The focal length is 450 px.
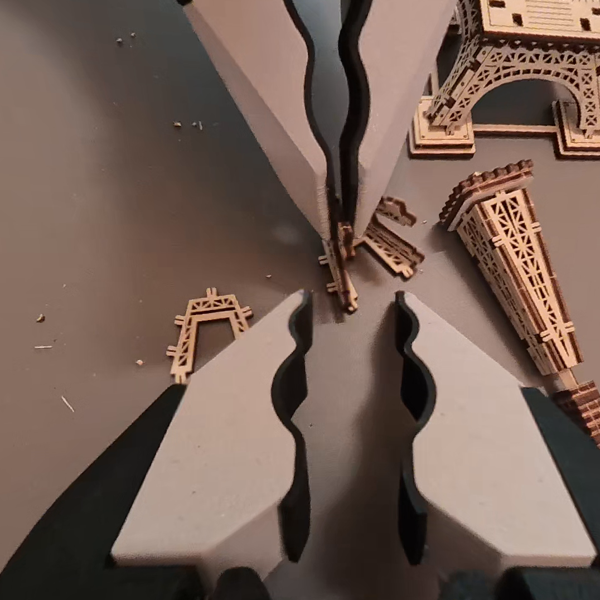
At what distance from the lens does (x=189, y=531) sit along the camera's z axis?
2.57 inches

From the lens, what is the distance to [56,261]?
6.61 inches

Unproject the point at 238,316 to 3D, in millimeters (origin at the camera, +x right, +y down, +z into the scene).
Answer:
(-19, 7, 154)

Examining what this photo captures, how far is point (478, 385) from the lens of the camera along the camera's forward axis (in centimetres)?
8.9

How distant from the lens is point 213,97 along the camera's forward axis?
18.9 cm

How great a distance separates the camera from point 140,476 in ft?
0.247

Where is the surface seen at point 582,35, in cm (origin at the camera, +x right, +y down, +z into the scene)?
(9.3, -8.5, 14.4)

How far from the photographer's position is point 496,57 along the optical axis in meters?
0.154

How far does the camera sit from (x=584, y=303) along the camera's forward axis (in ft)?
0.491

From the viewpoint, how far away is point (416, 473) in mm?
70

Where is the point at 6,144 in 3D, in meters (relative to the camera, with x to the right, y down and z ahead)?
(-0.106, -0.055, 0.186)

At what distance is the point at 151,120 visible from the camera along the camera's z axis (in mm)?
187
